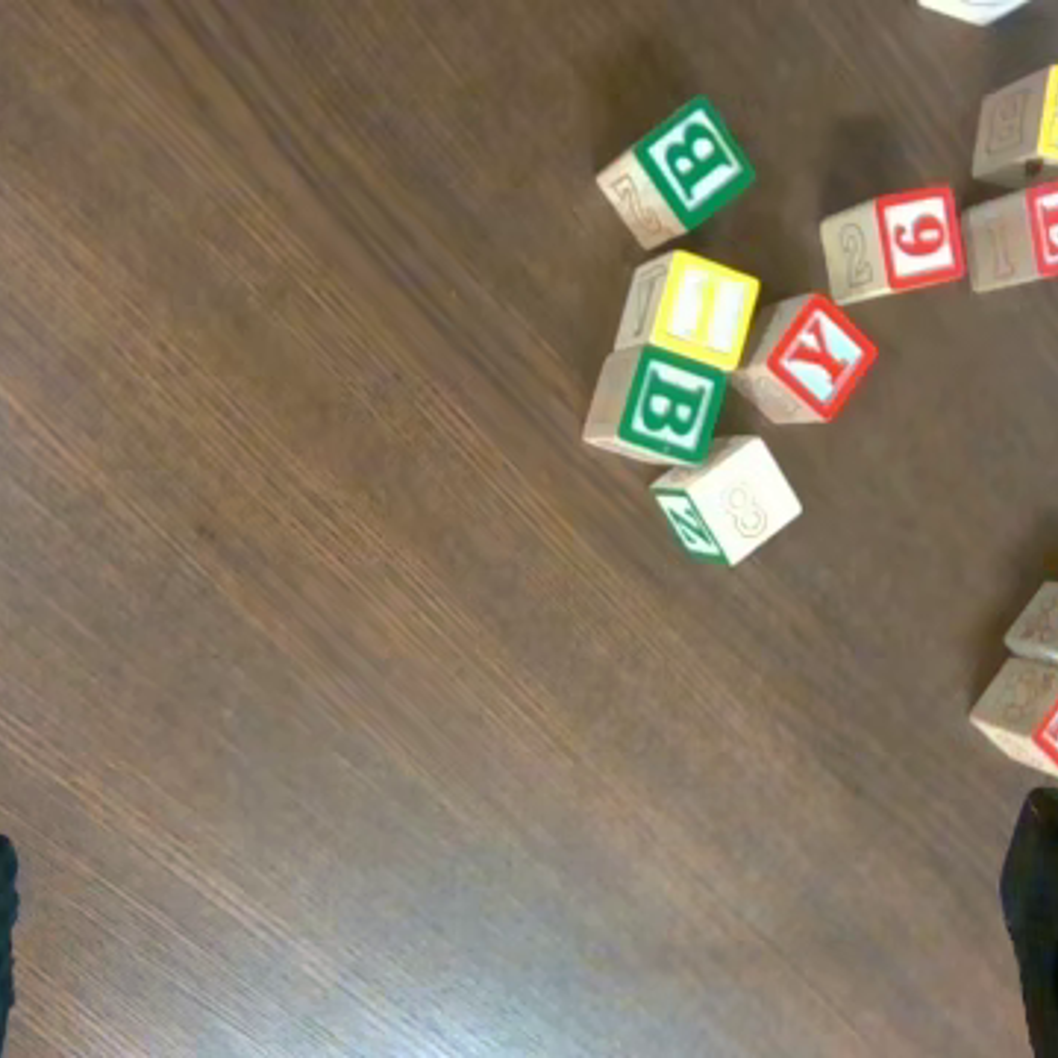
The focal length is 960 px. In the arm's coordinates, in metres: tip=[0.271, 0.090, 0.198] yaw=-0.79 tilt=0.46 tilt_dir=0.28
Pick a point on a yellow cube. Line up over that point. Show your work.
Yellow cube: pixel (692, 295)
Where the gripper would land: (320, 601)
Gap right in the image ≈ 0.108 m
Gap up in the image ≈ 0.095 m
Image right, in the arm's axes = (cos(yaw), sin(yaw)) = (cos(-0.79), sin(-0.79)) = (0.704, -0.710)
Image up, in the arm's axes = (-sin(yaw), cos(yaw)) = (0.710, 0.704)
Move = gap right · image right + gap up · image up = 0.108 · (0.704, -0.710) + 0.095 · (0.710, 0.704) = (0.143, -0.010) m
Goal = tip + move = (0.271, 0.090) + (0.143, -0.010) = (0.414, 0.080) m
Length of the move = √(0.143² + (-0.010)²) = 0.143 m
Already lined up (within 0.02 m)? 0.143 ≥ 0.02, so no
